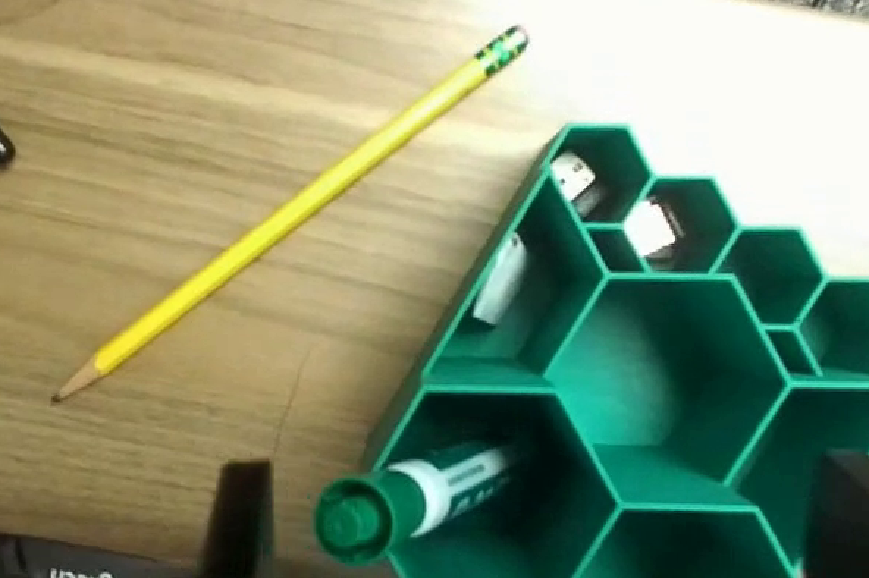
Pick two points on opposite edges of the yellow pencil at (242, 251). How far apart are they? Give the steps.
True span: about 18.7 cm
Endpoints: (53, 398), (524, 33)
Apparent span = sqrt((524 - 53)^2 + (398 - 33)^2) = 596 px
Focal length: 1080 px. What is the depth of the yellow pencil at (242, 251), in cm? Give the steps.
Depth = focal length * true span / apparent span = 1080 * 18.7 / 596 = 33.9 cm
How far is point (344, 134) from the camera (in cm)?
33.6
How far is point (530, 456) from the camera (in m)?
0.31
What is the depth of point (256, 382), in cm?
34.6
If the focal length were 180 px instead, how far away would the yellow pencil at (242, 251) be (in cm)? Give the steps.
Depth = focal length * true span / apparent span = 180 * 18.7 / 596 = 5.6 cm
